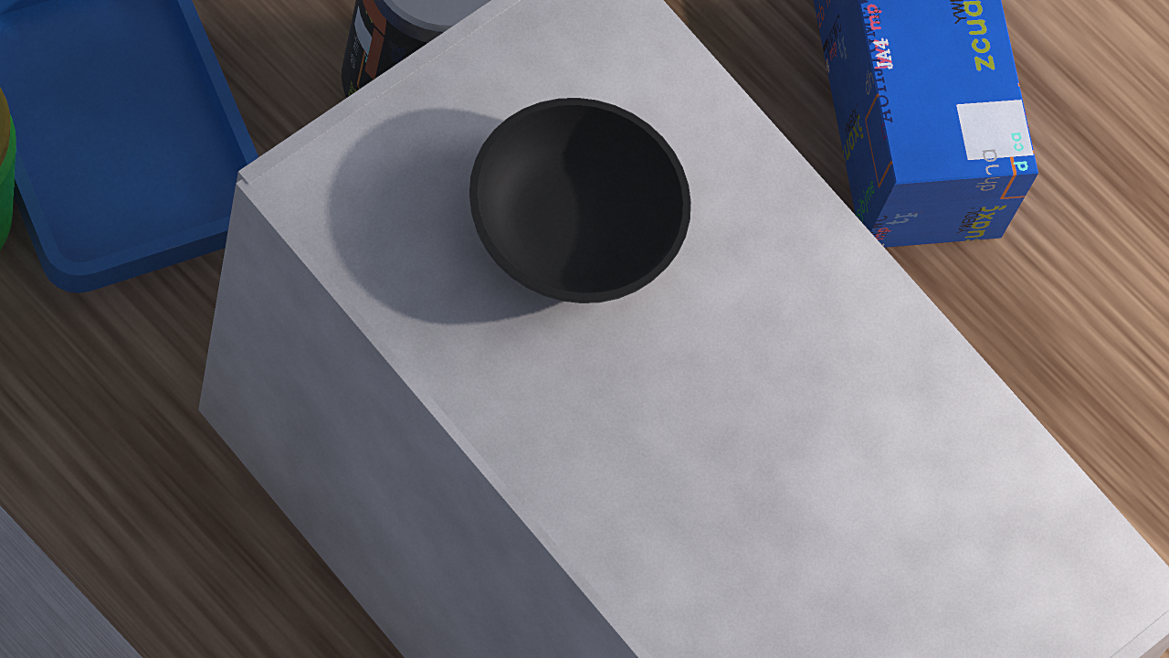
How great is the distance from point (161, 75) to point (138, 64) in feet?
0.036

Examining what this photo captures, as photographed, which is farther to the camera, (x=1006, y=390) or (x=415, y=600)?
(x=415, y=600)

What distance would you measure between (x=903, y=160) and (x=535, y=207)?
10.26 inches

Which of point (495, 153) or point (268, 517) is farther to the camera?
point (268, 517)

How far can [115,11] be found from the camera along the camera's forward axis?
1780mm

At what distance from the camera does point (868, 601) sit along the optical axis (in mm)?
1487

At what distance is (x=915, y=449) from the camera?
4.966ft

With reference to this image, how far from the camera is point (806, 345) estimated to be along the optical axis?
152.4cm

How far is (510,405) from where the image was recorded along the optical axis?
4.910 ft

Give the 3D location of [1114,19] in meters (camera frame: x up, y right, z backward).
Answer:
(0.140, 0.240, -1.857)

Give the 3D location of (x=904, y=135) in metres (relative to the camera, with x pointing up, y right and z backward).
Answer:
(0.082, 0.136, -1.740)

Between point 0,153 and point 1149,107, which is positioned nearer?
point 0,153

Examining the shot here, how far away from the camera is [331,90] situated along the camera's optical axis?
5.851 feet

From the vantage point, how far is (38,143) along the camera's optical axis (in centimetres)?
174.9

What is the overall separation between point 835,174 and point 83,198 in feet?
1.078

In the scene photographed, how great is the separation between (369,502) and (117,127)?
0.246 meters

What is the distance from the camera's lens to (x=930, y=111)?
5.730 ft
